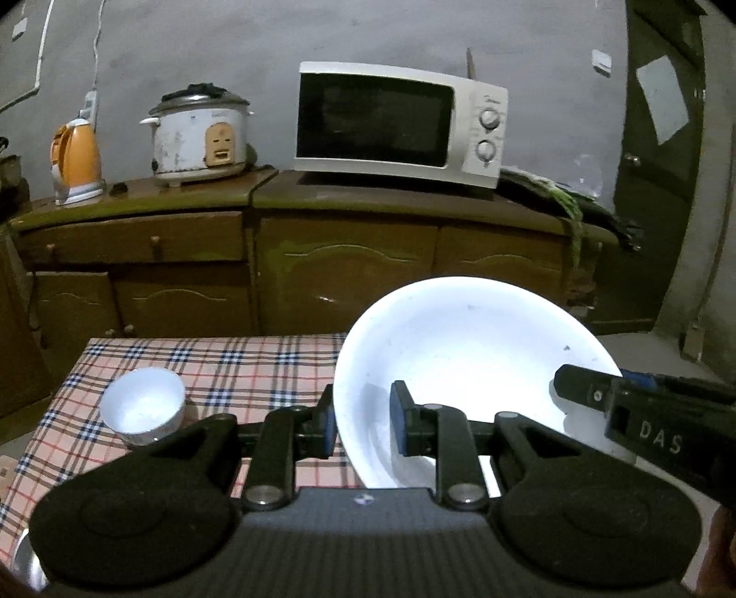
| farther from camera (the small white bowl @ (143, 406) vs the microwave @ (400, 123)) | The microwave. |
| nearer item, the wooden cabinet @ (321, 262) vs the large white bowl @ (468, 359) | The large white bowl. |
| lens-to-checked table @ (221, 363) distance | 0.555 meters. |
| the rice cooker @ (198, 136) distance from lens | 0.674 meters. |
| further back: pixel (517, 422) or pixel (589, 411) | Pixel (589, 411). |
